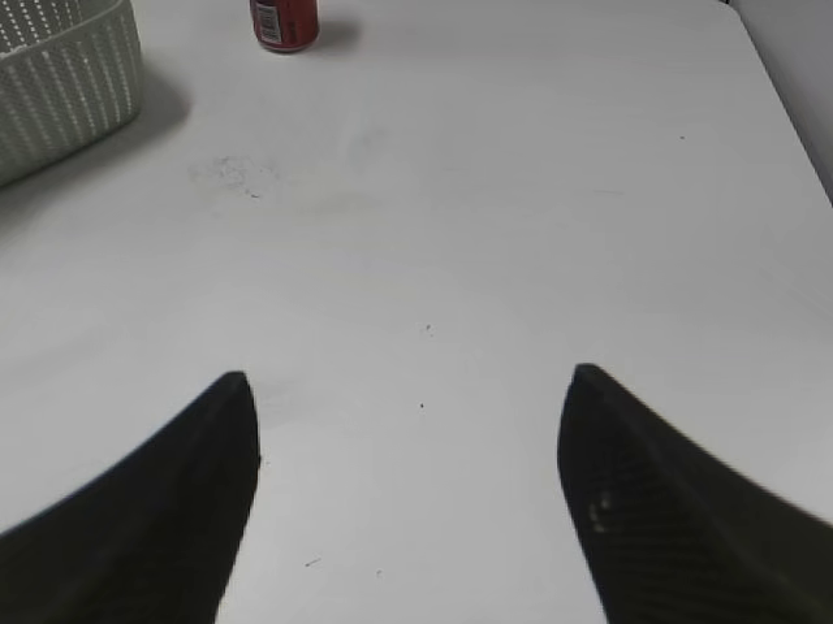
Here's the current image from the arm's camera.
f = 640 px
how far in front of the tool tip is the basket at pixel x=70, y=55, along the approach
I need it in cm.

35.4

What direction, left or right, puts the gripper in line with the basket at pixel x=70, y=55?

left

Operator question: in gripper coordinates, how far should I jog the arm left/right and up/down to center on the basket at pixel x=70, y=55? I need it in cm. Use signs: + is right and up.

[-21.7, 3.8]

